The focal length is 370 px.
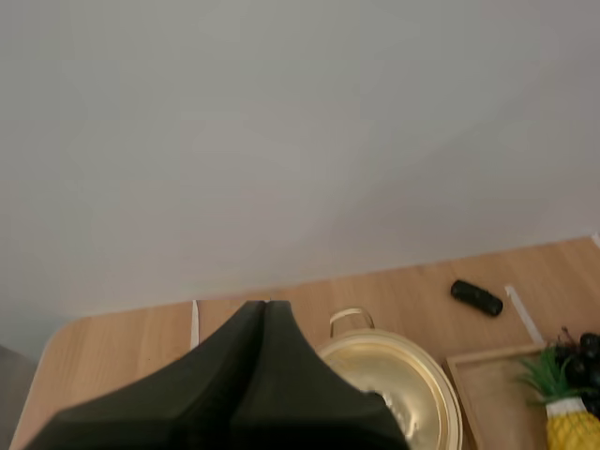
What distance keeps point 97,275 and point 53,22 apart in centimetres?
33.2

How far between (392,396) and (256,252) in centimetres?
23.6

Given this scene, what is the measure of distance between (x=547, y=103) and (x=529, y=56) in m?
0.068

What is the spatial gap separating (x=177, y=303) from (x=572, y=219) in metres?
0.596

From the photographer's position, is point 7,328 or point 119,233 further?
point 7,328

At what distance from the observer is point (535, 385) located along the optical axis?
1.303 feet

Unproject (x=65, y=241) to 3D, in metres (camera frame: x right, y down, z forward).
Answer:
(-0.277, 0.024, 0.420)

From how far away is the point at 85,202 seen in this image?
0.377 m

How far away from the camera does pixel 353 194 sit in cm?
42.2

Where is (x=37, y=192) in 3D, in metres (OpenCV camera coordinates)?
(-0.263, -0.027, 0.357)

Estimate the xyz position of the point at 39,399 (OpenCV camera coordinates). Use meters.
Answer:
(-0.354, 0.240, 0.485)

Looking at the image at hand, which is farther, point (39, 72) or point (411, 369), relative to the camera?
point (411, 369)

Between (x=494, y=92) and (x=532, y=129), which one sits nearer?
(x=494, y=92)

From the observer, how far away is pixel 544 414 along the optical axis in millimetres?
408

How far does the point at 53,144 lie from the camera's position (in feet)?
1.036

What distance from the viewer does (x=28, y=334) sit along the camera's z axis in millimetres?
575

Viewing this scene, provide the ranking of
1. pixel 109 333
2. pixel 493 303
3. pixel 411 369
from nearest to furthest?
pixel 411 369
pixel 493 303
pixel 109 333

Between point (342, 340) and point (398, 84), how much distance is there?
279 mm

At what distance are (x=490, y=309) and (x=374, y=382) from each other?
208 mm

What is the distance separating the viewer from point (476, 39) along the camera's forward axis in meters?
0.291

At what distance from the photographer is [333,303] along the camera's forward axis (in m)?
0.534

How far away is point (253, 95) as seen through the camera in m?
0.304

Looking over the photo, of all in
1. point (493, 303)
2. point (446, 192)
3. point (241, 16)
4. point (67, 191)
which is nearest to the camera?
point (241, 16)
